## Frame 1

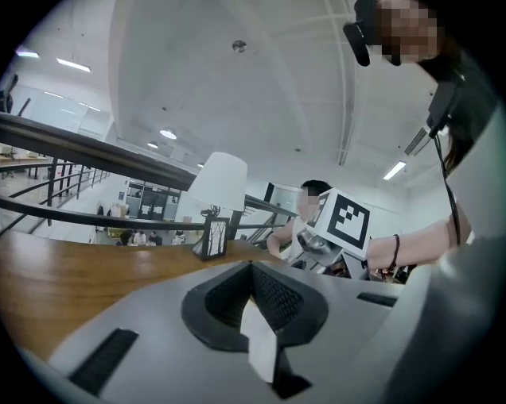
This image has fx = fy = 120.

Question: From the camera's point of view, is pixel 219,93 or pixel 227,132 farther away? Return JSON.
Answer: {"value": "pixel 227,132"}

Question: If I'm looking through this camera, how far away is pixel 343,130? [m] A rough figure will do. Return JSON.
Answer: {"value_m": 2.2}

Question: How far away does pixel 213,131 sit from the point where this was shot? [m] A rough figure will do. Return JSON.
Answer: {"value_m": 3.9}

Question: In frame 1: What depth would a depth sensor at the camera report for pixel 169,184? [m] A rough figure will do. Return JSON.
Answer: {"value_m": 0.4}

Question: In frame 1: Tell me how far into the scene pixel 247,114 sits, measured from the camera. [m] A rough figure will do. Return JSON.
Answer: {"value_m": 2.9}

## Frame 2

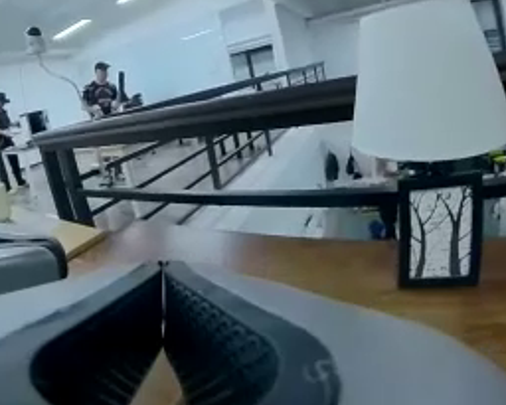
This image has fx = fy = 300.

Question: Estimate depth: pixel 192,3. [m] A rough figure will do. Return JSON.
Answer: {"value_m": 4.3}

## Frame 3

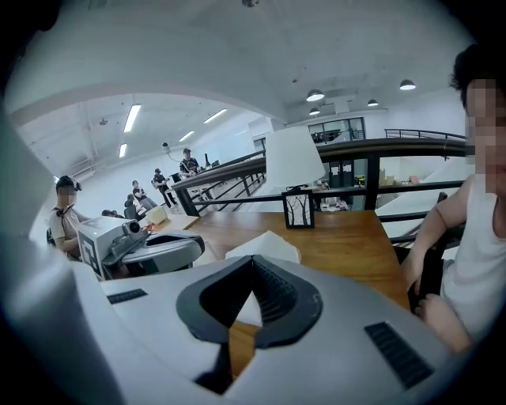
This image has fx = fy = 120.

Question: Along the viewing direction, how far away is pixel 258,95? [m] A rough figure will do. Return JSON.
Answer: {"value_m": 2.5}

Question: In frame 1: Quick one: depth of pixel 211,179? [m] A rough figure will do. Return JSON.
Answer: {"value_m": 0.4}

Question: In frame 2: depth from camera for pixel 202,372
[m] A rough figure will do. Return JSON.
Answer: {"value_m": 0.1}

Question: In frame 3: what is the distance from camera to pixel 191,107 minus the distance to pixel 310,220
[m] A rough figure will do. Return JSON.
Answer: {"value_m": 2.7}

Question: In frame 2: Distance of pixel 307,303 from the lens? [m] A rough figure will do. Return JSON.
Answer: {"value_m": 0.1}

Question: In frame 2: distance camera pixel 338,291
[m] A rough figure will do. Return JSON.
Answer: {"value_m": 0.4}

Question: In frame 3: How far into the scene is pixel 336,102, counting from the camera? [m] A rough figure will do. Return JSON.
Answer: {"value_m": 3.6}

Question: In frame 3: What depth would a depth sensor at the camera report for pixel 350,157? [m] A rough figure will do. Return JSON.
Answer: {"value_m": 0.4}

